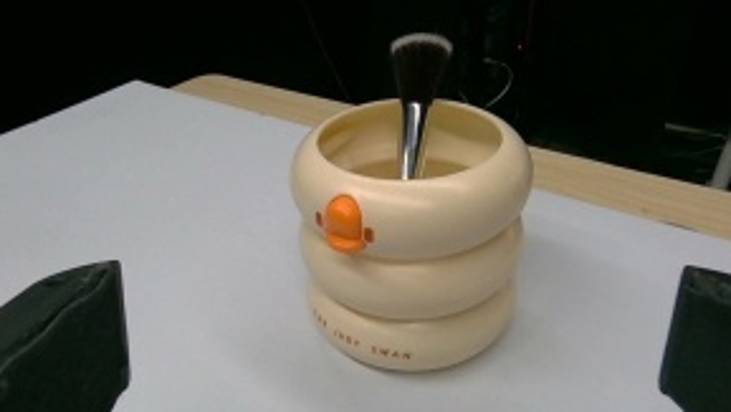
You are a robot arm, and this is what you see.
**Question:** Report the depth value at the surface at (608,18).
**Answer:** 1387 millimetres

**Question:** Depth of the surface at (190,157) from the viewer?
**Answer:** 451 millimetres

**Question:** The surface at (266,382) is how far from the camera?
**Answer:** 249 millimetres

